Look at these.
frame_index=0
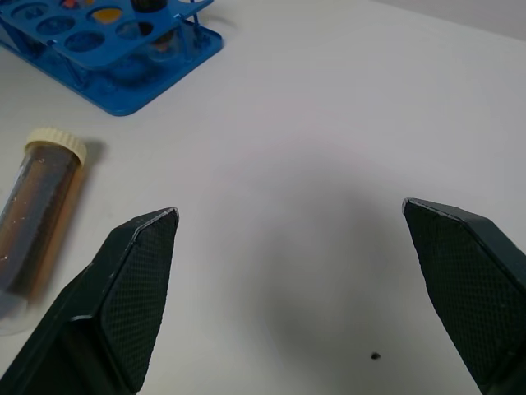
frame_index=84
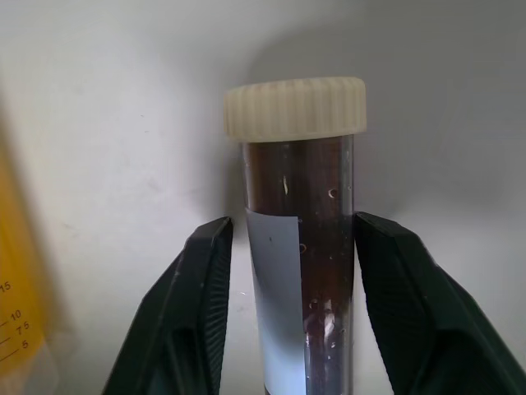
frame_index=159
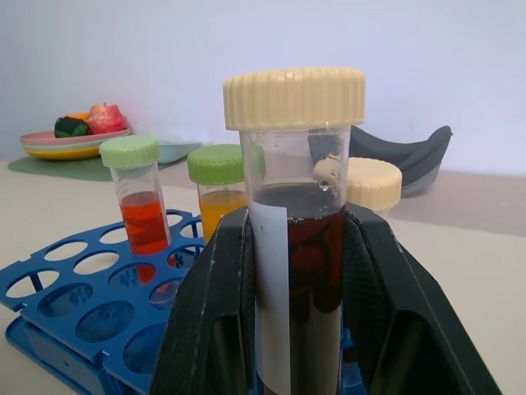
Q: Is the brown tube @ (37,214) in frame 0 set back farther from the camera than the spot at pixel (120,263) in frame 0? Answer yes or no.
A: yes
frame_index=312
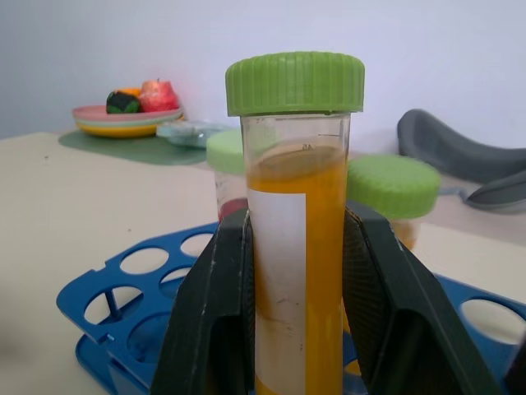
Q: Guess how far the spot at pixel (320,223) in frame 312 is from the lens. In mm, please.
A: The spot at pixel (320,223) in frame 312 is at a depth of 74 mm.
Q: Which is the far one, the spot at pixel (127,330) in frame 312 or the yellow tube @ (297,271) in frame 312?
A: Between the spot at pixel (127,330) in frame 312 and the yellow tube @ (297,271) in frame 312, the more distant from the lens is the spot at pixel (127,330) in frame 312.
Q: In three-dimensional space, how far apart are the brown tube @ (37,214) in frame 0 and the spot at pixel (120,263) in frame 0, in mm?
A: The spot at pixel (120,263) in frame 0 lies at a distance from the brown tube @ (37,214) in frame 0 of about 153 mm.
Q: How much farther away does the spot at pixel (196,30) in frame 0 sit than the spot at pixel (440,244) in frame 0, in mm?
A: Subtracting the depth of the spot at pixel (440,244) in frame 0 from that of the spot at pixel (196,30) in frame 0 gives 223 mm.
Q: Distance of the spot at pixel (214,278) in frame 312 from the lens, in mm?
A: Measured from the camera, the spot at pixel (214,278) in frame 312 is 63 mm away.
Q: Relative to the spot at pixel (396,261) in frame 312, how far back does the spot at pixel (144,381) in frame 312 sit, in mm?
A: Along the optical axis, the spot at pixel (144,381) in frame 312 is offset behind the spot at pixel (396,261) in frame 312 by 49 mm.
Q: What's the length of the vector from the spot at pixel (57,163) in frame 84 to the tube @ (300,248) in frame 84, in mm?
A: The tube @ (300,248) in frame 84 lies at a distance from the spot at pixel (57,163) in frame 84 of about 82 mm.
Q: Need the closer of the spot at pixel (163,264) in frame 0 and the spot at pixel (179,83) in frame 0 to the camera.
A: Of the two, the spot at pixel (163,264) in frame 0 and the spot at pixel (179,83) in frame 0, the one nearest the camera is the spot at pixel (163,264) in frame 0.
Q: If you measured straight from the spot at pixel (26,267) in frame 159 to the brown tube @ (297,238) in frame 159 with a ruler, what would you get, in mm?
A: The distance from the spot at pixel (26,267) in frame 159 to the brown tube @ (297,238) in frame 159 is 202 mm.
